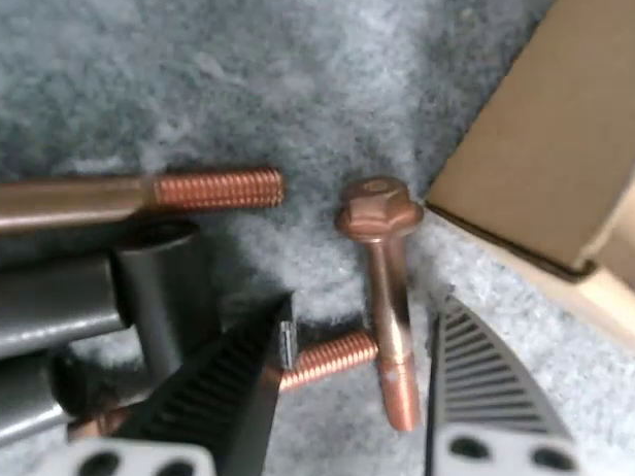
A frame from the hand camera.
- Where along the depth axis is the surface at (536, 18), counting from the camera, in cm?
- 11.3 cm
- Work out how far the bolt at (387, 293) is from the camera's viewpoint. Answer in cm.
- 11.0 cm
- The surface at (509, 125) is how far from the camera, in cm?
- 10.3 cm
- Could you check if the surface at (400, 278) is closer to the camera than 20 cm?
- yes
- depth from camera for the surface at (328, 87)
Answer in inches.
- 4.1 in
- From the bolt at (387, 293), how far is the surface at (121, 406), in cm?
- 6.7 cm
